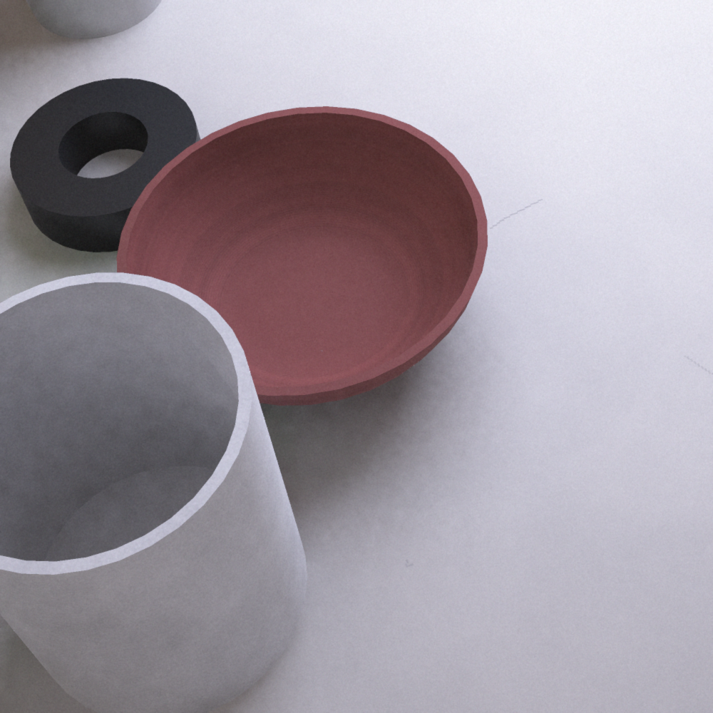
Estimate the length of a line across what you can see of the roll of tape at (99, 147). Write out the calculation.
True span: about 6.8 cm
Opposite edges: (39, 229), (149, 81)
Span in the image = sqrt((149 - 39)^2 + (229 - 81)^2) = 184 px
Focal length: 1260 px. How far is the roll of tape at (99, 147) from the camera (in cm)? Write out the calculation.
Distance = focal length * true span / span in the image = 1260 * 6.8 / 184 = 46.6 cm
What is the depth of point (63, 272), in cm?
43.6
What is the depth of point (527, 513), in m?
0.366
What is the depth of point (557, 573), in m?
0.354
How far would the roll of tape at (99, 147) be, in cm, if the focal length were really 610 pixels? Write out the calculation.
Distance = focal length * true span / span in the image = 610 * 6.8 / 184 = 22.5 cm
